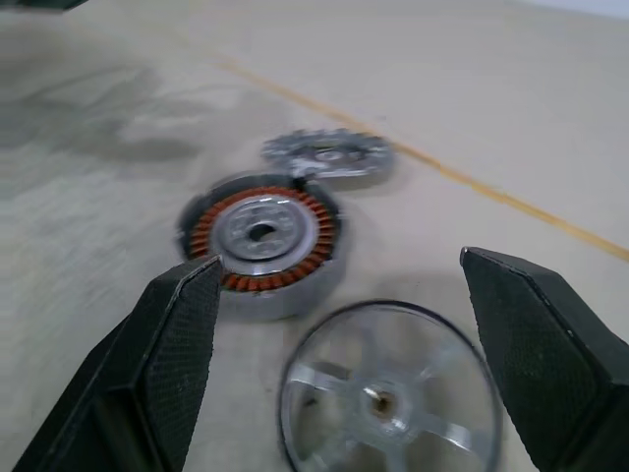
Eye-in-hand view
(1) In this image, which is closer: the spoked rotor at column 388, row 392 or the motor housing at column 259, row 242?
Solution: the spoked rotor
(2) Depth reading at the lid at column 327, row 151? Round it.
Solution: around 27 cm
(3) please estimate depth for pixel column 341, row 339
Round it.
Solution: around 17 cm
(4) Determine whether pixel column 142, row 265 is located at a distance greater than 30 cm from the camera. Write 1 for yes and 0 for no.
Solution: 0
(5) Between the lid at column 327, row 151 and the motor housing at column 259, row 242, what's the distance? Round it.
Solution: around 10 cm
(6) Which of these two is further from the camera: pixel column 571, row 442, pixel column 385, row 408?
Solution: pixel column 385, row 408
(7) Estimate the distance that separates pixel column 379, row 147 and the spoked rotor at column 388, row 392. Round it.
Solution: around 17 cm
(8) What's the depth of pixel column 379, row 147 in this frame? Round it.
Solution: around 27 cm
